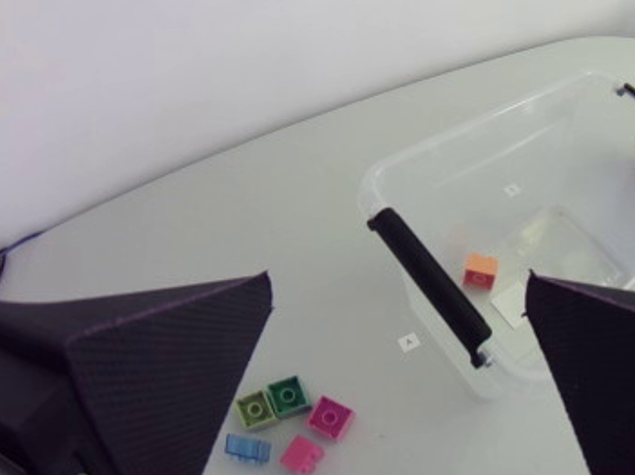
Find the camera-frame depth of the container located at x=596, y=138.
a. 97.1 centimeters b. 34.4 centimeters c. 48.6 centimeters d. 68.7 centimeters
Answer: b
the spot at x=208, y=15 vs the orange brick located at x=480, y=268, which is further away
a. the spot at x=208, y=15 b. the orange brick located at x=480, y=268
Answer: a
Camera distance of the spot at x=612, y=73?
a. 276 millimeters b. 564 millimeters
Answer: b
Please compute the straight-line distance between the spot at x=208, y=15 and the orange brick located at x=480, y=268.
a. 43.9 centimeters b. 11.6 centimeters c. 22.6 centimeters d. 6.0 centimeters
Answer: a
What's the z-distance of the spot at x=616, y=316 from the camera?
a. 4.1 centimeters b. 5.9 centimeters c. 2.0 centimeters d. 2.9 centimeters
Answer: b
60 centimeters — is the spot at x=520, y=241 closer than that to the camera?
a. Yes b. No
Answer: a
